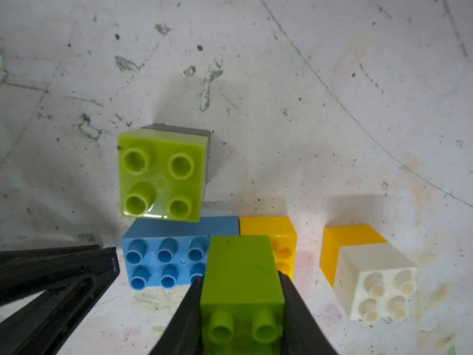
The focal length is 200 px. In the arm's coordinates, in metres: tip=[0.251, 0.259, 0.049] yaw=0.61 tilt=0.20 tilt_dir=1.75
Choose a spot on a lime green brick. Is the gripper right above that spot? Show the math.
Lime green brick: at (241, 298)
Where the gripper would land: (239, 289)
Error right in the image ≈ 0.000 m
Error up in the image ≈ 0.009 m (measured in the arm's xy plane; from this camera angle, the point appears below the landing spot)
Image right, in the arm's axes = (cos(yaw), sin(yaw)) = (cos(0.61), sin(0.61)) = (0.820, 0.573)
Image up, in the arm's axes = (-sin(yaw), cos(yaw)) = (-0.573, 0.820)
Move = error right * image right + error up * image up = 0.000 * (0.820, 0.573) + 0.009 * (-0.573, 0.820) = (-0.005, 0.007) m
Goal = tip + move = (0.251, 0.259) + (-0.005, 0.007) = (0.246, 0.266) m
Length of the move = sqrt((-0.005)^2 + 0.007^2) = 0.009 m
Lined up (within 0.02 m)? 0.009 < 0.02, so yes
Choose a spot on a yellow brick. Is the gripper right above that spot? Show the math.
Yellow brick: at (264, 228)
Where the gripper would land: (239, 289)
Error right in the image ≈ 0.017 m
Error up in the image ≈ 0.014 m
Image right, in the arm's axes = (cos(yaw), sin(yaw)) = (cos(0.61), sin(0.61)) = (0.820, 0.573)
Image up, in the arm's axes = (-sin(yaw), cos(yaw)) = (-0.573, 0.820)
Move = error right * image right + error up * image up = 0.017 * (0.820, 0.573) + 0.014 * (-0.573, 0.820) = (0.006, 0.021) m
Goal = tip + move = (0.251, 0.259) + (0.006, 0.021) = (0.257, 0.280) m
Length of the move = sqrt(0.006^2 + 0.021^2) = 0.022 m
Lined up (within 0.02 m)? 0.022 >= 0.02, so no
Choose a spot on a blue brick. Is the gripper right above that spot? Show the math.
Blue brick: at (173, 227)
Where the gripper would land: (239, 289)
Error right in the image ≈ -0.036 m
Error up in the image ≈ 0.019 m
Image right, in the arm's axes = (cos(yaw), sin(yaw)) = (cos(0.61), sin(0.61)) = (0.820, 0.573)
Image up, in the arm's axes = (-sin(yaw), cos(yaw)) = (-0.573, 0.820)
Move = error right * image right + error up * image up = -0.036 * (0.820, 0.573) + 0.019 * (-0.573, 0.820) = (-0.040, -0.005) m
Goal = tip + move = (0.251, 0.259) + (-0.040, -0.005) = (0.211, 0.254) m
Length of the move = sqrt((-0.040)^2 + (-0.005)^2) = 0.040 m
Lined up (within 0.02 m)? 0.040 >= 0.02, so no
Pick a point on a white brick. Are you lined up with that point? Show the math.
White brick: at (378, 277)
Where the gripper would land: (239, 289)
Error right in the image ≈ 0.069 m
Error up in the image ≈ 0.003 m
Image right, in the arm's axes = (cos(yaw), sin(yaw)) = (cos(0.61), sin(0.61)) = (0.820, 0.573)
Image up, in the arm's axes = (-sin(yaw), cos(yaw)) = (-0.573, 0.820)
Move = error right * image right + error up * image up = 0.069 * (0.820, 0.573) + 0.003 * (-0.573, 0.820) = (0.055, 0.042) m
Goal = tip + move = (0.251, 0.259) + (0.055, 0.042) = (0.306, 0.301) m
Length of the move = sqrt(0.055^2 + 0.042^2) = 0.069 m
Lined up (within 0.02 m)? 0.069 >= 0.02, so no
